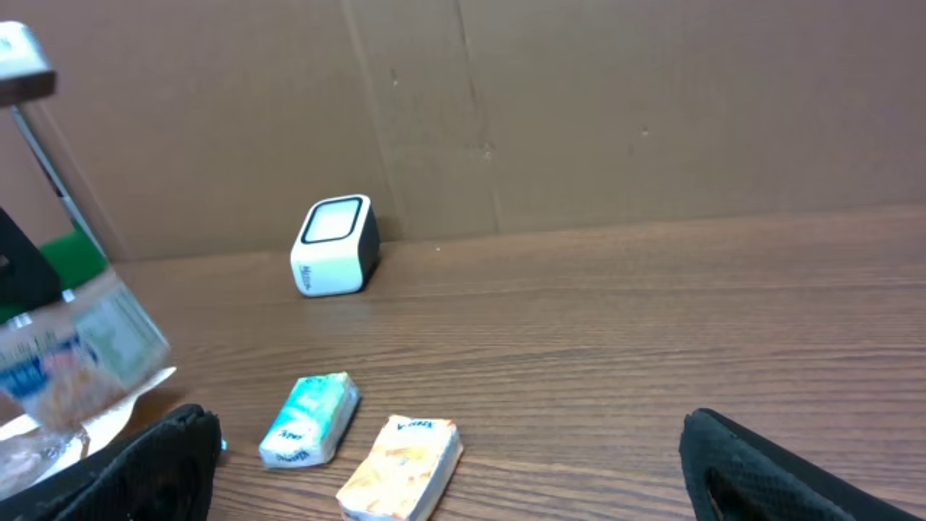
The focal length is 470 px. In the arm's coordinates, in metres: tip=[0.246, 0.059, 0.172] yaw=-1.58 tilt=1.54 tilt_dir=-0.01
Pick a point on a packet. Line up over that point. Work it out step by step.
Packet: pixel (394, 489)
Spot straight below the gripper: below the picture
Gap right in the picture ≈ -0.070 m
Gap up in the picture ≈ 0.117 m
Picture right, in the arm's axes = (cos(yaw), sin(yaw)) = (cos(-1.58), sin(-1.58)) = (-0.009, -1.000)
Picture up, in the arm's axes = (-sin(yaw), cos(yaw)) = (1.000, -0.009)
Move = gap right * picture right + gap up * picture up = -0.070 * (-0.009, -1.000) + 0.117 * (1.000, -0.009) = (0.118, 0.069) m
Target = tip + move = (0.246, 0.059) + (0.118, 0.069) = (0.364, 0.128) m
Distance to move = sqrt(0.118^2 + 0.069^2) = 0.137 m
Already lined up (within 0.02 m)? 0.137 >= 0.02, so no
